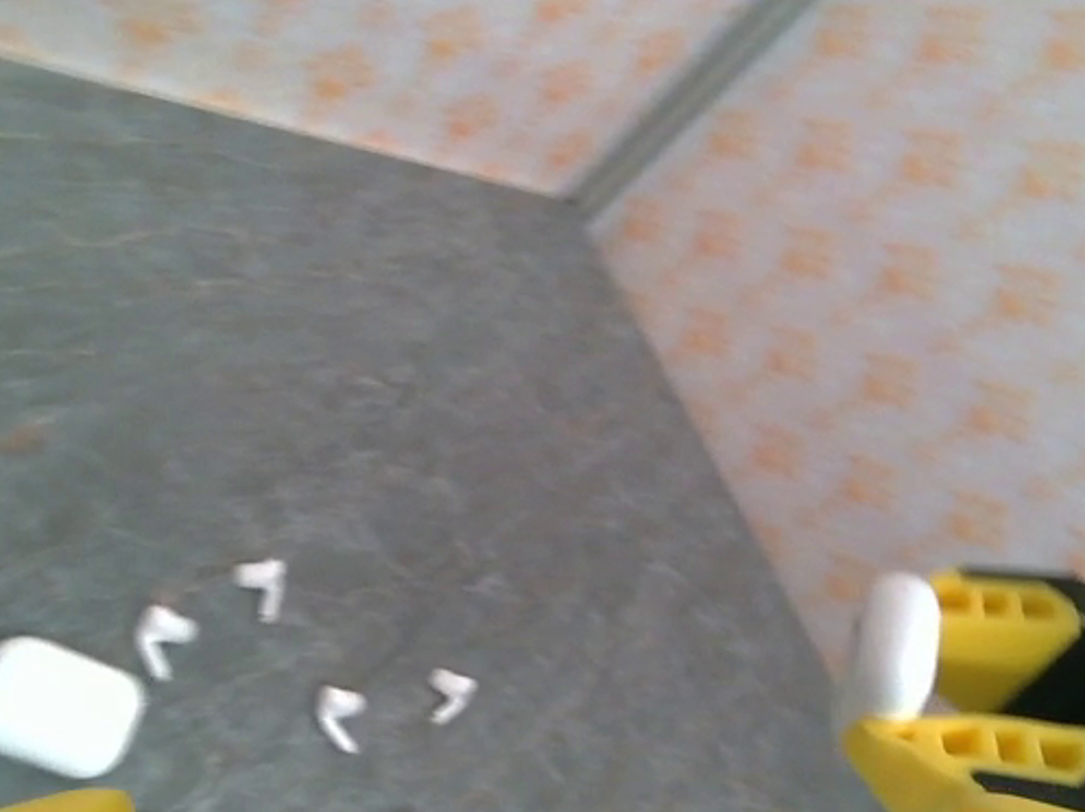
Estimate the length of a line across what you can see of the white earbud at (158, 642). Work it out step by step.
True size ≈ 2.5 cm
Edge pixels: (144, 665), (177, 613)
Size in pixels = √((177 - 144)² + (665 - 613)²) = 62 px
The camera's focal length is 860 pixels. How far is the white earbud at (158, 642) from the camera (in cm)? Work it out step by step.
Distance from the camera = focal length × true size / size in pixels = 860 × 2.5 / 62 = 34.7 cm
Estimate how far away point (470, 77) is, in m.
0.702
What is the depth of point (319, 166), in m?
0.630
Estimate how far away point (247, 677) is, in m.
0.401
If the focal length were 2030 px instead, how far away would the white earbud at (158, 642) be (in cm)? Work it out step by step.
Distance from the camera = focal length × true size / size in pixels = 2030 × 2.5 / 62 = 81.9 cm
